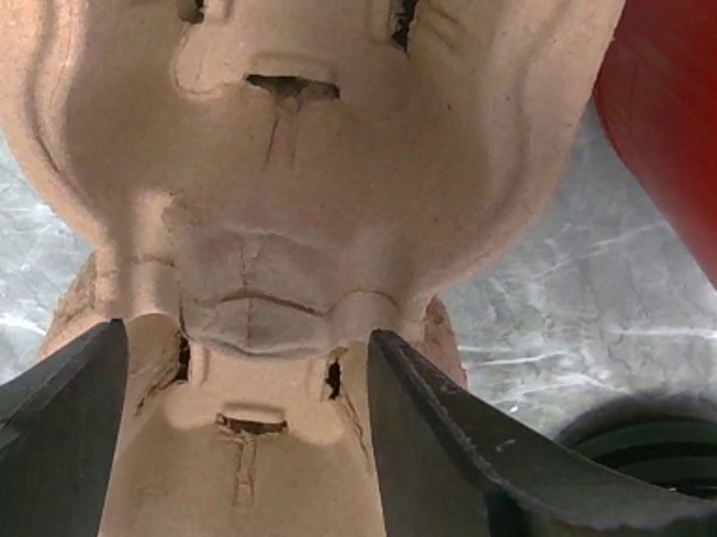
What is the distance between the camera and the point at (303, 159)? Roughly is fine. Tell me briefly. Answer: About 0.16 m from the camera.
What distance is there between the point at (641, 122) and the point at (303, 159)? Roughly is fine. Tell me briefly. Answer: Roughly 0.08 m in a straight line.
Measure the point at (14, 433) to the point at (503, 323), straight line. Roughly is fine. Tell me briefly. Answer: Roughly 0.18 m in a straight line.
Pick the nearer of the point at (277, 21) and the point at (14, 433). Tell me briefly. Answer: Pretty sure it's the point at (14, 433).
Taking depth into account, what's the distance between the point at (277, 21) and the point at (58, 455)? Roughly is fine. Tell me briefly. Answer: Just about 0.10 m.
